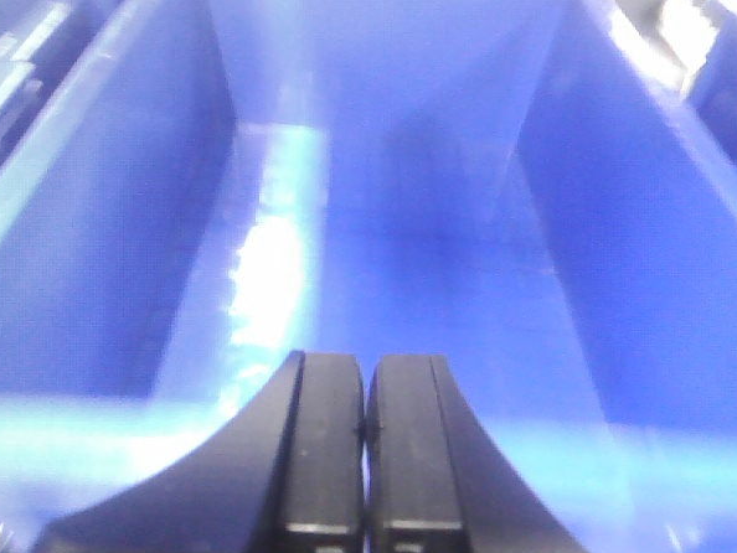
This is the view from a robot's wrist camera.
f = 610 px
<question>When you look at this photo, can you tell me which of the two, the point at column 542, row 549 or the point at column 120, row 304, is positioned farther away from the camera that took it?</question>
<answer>The point at column 120, row 304.</answer>
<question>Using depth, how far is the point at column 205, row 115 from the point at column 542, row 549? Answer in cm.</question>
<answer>52.7 centimeters.</answer>
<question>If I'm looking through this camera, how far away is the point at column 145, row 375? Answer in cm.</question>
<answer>39.0 centimeters.</answer>
